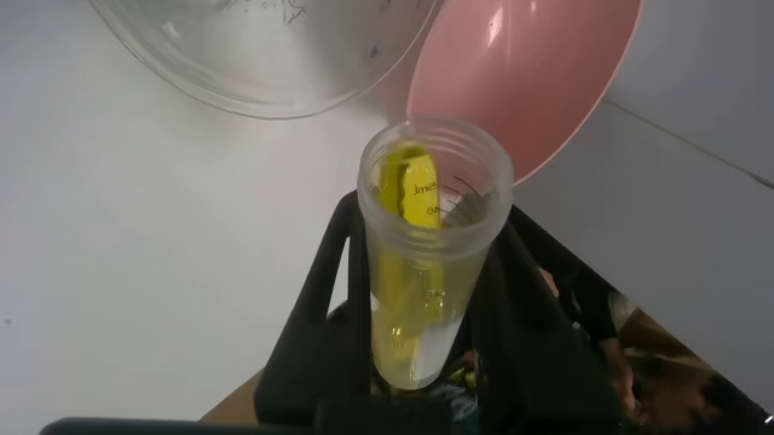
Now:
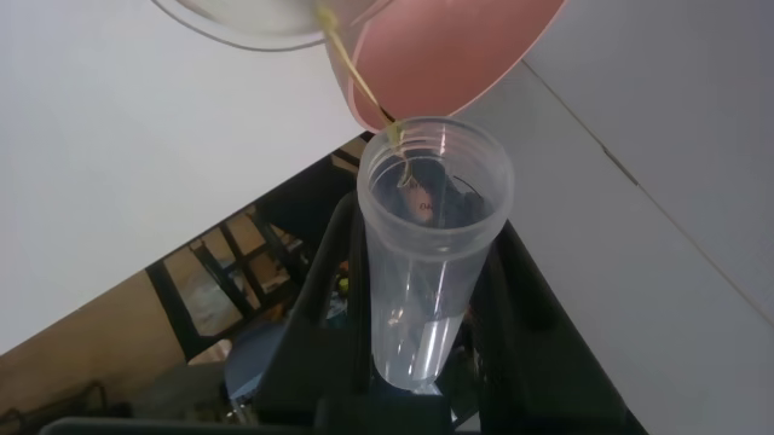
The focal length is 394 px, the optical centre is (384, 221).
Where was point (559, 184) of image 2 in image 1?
[703, 229]
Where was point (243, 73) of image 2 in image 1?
[327, 169]
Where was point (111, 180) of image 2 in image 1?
[228, 282]
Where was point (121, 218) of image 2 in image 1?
[239, 317]
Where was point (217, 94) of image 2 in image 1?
[307, 192]
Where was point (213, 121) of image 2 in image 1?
[307, 217]
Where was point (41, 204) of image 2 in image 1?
[175, 309]
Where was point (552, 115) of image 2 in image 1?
[668, 153]
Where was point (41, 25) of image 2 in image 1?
[166, 159]
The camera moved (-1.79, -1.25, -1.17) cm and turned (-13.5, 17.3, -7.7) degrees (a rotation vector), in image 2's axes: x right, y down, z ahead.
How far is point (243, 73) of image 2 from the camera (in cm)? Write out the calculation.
Match in image 1: (327, 169)
Lens distortion: small
Without the rotation = (327, 169) rotated by (13.5, -17.3, 7.7) degrees = (203, 41)
Parallax in x = 203 - 243 = -40 px
Pixels from centre = 203 - 384 = -181 px
Depth = (focal length × move right - pixels from centre × move ahead) / parallax = (394 × (-1.79) - (-181) × (-1.17)) / (-40) = (-705.26 - 211.77) / (-40) = -917.03 / (-40) = 22.9 cm
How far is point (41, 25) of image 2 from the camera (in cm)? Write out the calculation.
Match in image 1: (166, 159)
Lens distortion: small
Without the rotation = (166, 159) rotated by (13.5, -17.3, 7.7) degrees = (-38, -26)
Parallax in x = -38 - 41 = -79 px
Pixels from centre = -38 - 384 = -422 px
Depth = (focal length × move right - pixels from centre × move ahead) / parallax = (394 × (-1.79) - (-422) × (-1.17)) / (-79) = (-705.26 - 493.74) / (-79) = -1199 / (-79) = 15.2 cm
